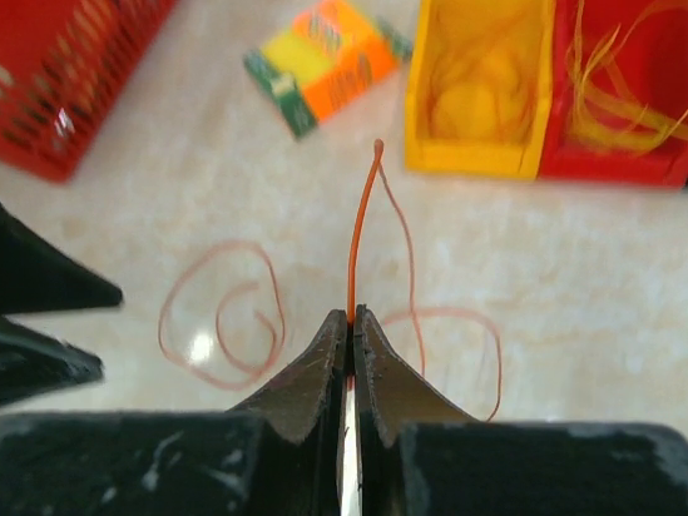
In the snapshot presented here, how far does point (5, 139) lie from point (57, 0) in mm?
138

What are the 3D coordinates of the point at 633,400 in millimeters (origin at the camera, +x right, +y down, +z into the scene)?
(237, 117, 390)

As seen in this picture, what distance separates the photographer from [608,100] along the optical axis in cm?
40.9

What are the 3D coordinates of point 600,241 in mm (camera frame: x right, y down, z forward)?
(233, -15, 432)

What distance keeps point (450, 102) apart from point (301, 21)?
0.556ft

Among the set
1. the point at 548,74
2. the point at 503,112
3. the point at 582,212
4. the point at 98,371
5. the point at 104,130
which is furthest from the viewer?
the point at 104,130

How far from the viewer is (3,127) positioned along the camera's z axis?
0.458 m

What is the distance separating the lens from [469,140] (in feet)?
1.574

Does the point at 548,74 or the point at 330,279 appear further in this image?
the point at 330,279

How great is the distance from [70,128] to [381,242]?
0.355 m

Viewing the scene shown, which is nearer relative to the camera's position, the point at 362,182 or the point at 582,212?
the point at 582,212

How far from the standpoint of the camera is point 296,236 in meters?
0.491

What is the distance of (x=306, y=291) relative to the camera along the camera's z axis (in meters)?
0.472

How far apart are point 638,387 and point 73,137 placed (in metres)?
0.602

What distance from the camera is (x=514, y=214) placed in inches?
17.90

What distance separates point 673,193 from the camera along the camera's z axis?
432 mm

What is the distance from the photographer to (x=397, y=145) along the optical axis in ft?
1.637

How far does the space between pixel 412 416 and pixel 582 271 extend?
408mm

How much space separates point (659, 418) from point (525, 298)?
0.460 feet

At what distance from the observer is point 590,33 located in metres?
0.463

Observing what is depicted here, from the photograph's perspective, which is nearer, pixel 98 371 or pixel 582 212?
pixel 98 371

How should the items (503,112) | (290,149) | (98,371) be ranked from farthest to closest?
(290,149)
(503,112)
(98,371)

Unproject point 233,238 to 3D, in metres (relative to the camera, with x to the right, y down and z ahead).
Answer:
(-0.111, -0.020, 0.503)
